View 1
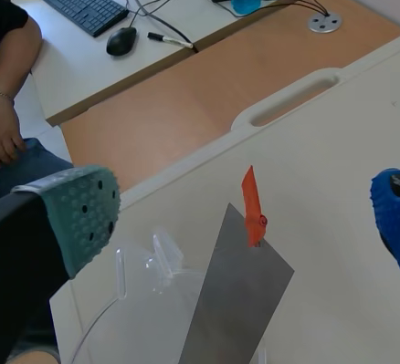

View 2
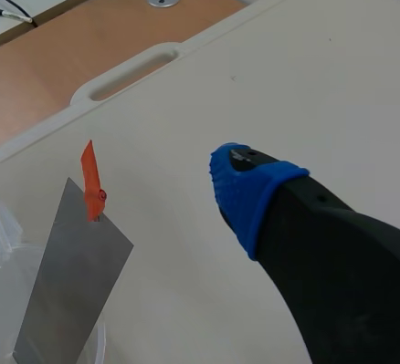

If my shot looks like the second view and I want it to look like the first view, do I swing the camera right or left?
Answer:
left
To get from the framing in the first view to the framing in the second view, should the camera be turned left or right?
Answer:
right
